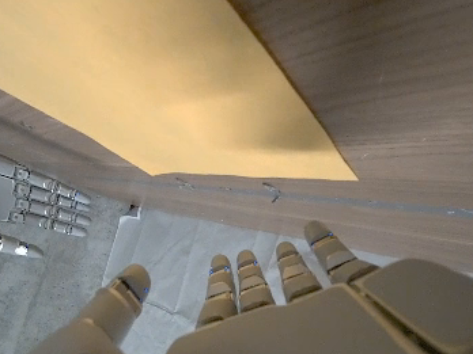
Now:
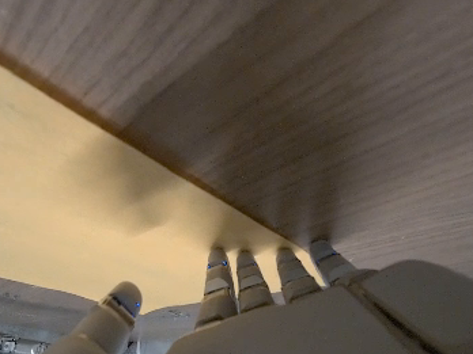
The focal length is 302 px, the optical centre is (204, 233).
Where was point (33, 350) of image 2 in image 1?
[45, 185]
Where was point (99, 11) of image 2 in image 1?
out of view
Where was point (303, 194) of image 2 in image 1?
[344, 61]
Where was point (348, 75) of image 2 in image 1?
out of view
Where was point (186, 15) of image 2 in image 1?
out of view
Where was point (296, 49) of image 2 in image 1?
out of view
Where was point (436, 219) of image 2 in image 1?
[465, 123]
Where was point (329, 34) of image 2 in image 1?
out of view
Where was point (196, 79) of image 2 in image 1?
out of view
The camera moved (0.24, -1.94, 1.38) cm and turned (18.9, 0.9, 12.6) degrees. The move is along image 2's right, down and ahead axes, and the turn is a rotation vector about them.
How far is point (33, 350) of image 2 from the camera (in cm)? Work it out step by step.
In image 1: (45, 185)
Lens distortion: small, but non-square pixels can throw off triangulation
Estimated depth ≈ 43.9 cm
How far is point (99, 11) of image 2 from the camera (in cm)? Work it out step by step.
In image 1: out of view, so can't triangulate
Estimated depth ≈ 8.1 cm
